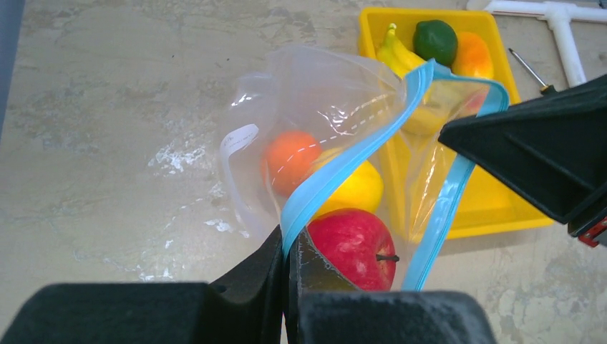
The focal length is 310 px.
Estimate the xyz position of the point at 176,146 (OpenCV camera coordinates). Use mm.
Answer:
(-190, -40, 442)

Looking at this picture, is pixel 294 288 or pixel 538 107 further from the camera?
pixel 538 107

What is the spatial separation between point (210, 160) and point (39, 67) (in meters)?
0.281

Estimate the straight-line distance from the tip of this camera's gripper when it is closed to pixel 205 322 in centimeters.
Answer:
11.7

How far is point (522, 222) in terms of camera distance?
0.437m

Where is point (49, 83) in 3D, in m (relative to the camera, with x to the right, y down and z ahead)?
(-0.371, -0.130, 0.435)

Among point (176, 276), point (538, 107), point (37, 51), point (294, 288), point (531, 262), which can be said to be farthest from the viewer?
point (531, 262)

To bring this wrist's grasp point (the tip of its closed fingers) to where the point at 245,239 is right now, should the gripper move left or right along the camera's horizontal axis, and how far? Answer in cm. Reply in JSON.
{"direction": "left", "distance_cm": 7.9}

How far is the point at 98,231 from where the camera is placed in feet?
1.304

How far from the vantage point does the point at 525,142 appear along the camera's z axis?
0.539 feet

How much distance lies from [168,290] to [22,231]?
0.496m

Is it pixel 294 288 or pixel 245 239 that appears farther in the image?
pixel 245 239

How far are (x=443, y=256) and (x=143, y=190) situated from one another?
1.467 ft

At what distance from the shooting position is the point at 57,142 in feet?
1.368

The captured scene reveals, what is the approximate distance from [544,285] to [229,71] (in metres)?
0.605

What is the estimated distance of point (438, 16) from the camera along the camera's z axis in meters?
0.512

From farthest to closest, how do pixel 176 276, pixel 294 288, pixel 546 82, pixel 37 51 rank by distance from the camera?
pixel 546 82 > pixel 37 51 > pixel 176 276 > pixel 294 288

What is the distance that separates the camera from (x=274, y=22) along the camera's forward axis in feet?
1.722

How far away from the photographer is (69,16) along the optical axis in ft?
1.532

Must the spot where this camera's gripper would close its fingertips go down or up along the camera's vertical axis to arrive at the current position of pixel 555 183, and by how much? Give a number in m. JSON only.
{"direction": "up", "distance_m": 0.020}

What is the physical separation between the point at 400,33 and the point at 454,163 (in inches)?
16.07

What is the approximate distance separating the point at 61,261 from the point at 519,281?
651 mm

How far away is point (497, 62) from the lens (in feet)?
1.678

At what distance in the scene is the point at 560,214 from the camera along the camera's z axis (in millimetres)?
158

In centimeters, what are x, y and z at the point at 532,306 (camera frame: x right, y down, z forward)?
(34.6, 20.3, 47.0)

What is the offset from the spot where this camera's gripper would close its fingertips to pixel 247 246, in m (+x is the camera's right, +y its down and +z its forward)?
(-0.076, 0.074, 0.276)
